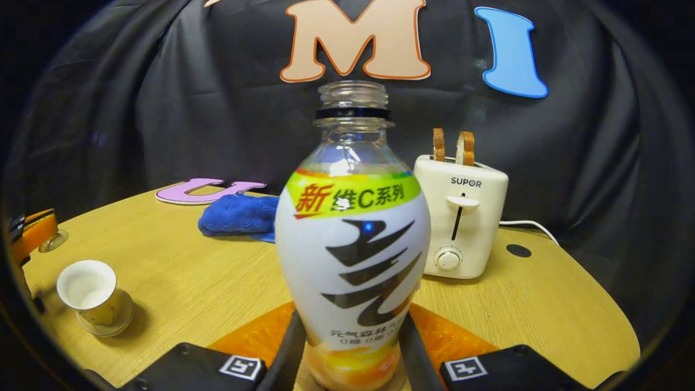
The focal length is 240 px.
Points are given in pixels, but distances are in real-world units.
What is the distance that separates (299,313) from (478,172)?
254mm

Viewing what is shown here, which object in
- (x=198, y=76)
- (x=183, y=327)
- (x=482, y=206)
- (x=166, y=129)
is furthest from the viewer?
(x=166, y=129)

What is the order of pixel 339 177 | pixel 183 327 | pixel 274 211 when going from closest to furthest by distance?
pixel 339 177
pixel 183 327
pixel 274 211

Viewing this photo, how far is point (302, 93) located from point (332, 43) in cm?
18.5

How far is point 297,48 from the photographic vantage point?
0.54 m

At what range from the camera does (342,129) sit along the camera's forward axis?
3.59 inches

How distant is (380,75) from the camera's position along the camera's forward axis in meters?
0.52

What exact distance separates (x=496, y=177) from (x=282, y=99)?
23.15 inches

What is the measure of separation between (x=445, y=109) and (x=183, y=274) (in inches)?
24.89

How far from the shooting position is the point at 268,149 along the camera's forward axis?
0.68m

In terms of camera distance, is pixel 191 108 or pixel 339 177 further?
pixel 191 108

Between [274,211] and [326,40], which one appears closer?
[274,211]

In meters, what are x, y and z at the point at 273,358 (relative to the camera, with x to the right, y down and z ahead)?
(-0.033, 0.079, 0.075)

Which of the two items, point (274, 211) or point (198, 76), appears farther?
point (198, 76)

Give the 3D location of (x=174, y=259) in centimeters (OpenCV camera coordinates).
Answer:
(-28.4, 11.4, 29.5)

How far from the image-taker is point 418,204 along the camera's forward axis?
8.8 cm

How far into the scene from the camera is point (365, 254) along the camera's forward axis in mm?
77

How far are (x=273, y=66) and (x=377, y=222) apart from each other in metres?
0.71

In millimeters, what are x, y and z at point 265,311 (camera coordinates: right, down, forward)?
(-91, 142, 218)

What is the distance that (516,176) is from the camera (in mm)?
453

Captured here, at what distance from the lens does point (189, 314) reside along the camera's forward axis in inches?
7.34

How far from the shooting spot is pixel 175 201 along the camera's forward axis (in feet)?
1.92

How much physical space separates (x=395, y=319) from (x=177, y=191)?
858 millimetres
